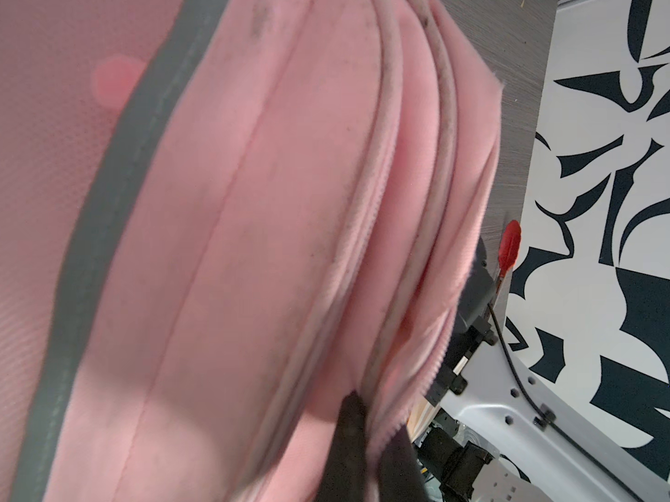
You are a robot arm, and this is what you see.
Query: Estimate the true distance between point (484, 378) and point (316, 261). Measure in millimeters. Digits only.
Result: 194
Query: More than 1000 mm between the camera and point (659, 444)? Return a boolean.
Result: False
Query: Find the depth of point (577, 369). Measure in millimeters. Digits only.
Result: 596
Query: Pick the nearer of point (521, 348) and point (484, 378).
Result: point (484, 378)
